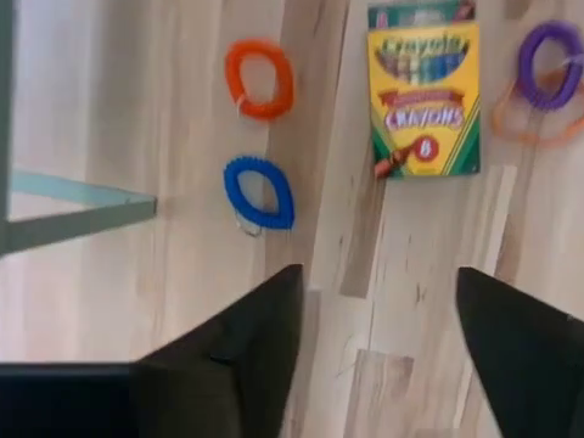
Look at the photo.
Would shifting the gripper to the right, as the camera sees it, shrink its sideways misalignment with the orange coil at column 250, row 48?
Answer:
No
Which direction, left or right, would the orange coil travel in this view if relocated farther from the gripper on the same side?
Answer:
Left
